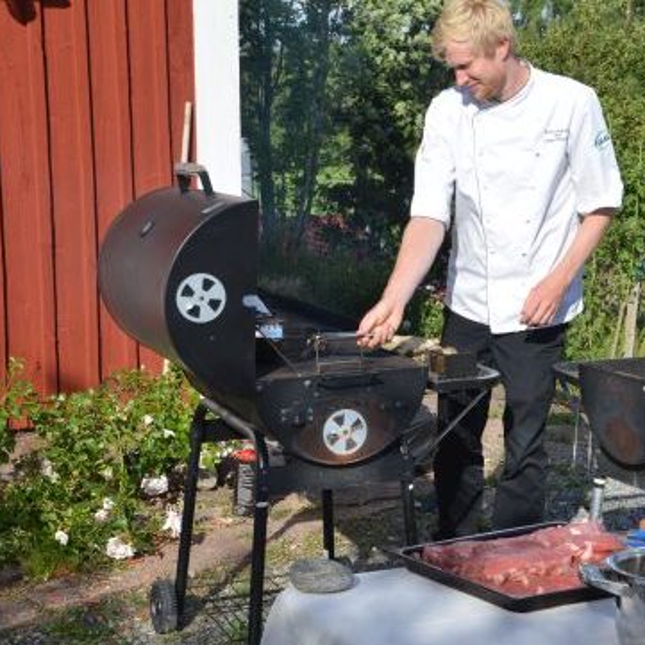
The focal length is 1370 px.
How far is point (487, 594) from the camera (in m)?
2.395
